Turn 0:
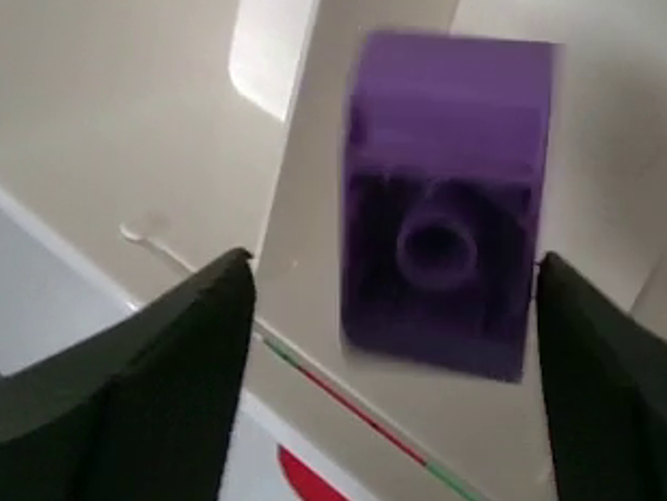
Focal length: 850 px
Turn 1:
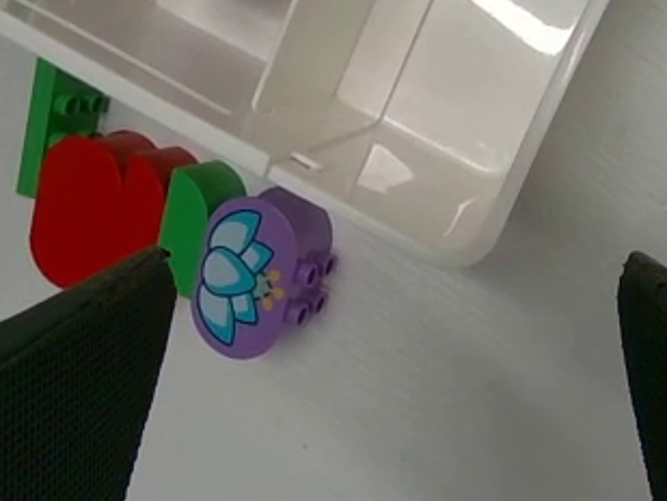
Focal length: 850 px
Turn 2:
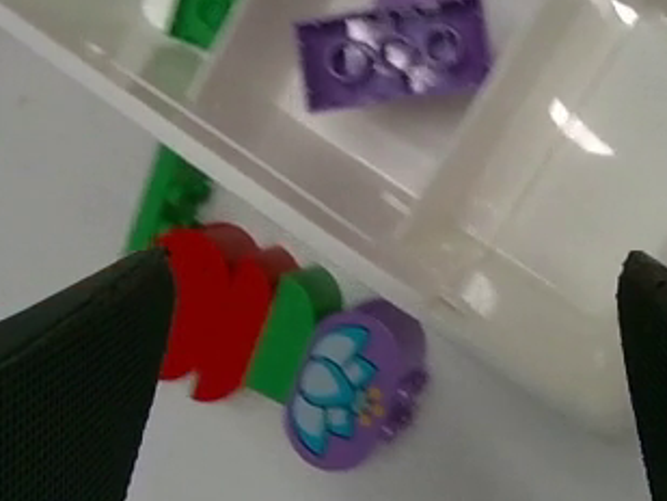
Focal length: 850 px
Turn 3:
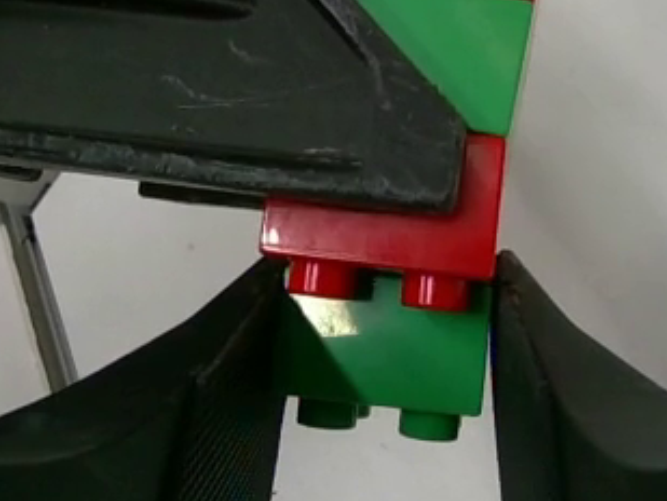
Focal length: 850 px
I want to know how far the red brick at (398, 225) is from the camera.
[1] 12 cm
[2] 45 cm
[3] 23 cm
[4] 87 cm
1
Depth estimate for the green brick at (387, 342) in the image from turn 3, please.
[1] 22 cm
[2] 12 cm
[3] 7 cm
2
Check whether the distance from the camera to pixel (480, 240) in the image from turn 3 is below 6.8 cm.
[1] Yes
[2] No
2
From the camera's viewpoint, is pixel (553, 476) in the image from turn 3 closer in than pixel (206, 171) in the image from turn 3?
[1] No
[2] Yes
2
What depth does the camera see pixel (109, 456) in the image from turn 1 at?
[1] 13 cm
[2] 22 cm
1
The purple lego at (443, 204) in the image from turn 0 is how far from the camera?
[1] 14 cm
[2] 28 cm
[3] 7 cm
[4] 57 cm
1
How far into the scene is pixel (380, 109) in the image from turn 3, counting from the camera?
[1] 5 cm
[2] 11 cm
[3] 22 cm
2
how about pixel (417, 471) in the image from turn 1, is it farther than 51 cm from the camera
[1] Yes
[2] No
2
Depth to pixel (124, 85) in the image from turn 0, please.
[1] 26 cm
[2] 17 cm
1
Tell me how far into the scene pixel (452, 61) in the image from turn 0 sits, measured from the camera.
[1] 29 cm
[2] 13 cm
2
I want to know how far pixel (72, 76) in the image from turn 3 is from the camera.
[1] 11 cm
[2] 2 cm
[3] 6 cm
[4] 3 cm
1
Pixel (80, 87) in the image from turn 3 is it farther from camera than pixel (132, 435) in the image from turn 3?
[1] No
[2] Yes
2
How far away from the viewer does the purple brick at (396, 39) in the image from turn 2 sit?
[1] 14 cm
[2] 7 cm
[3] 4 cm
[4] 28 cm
4
